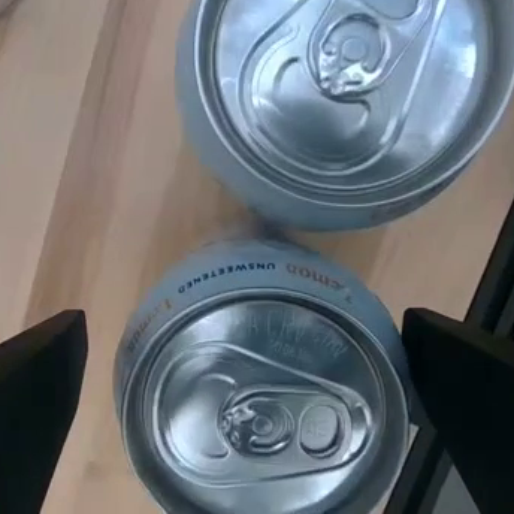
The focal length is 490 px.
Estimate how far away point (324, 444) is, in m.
0.09
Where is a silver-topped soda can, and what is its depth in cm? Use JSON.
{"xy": [345, 72], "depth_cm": 8.3}
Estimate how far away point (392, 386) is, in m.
0.09
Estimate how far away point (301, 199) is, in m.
0.09
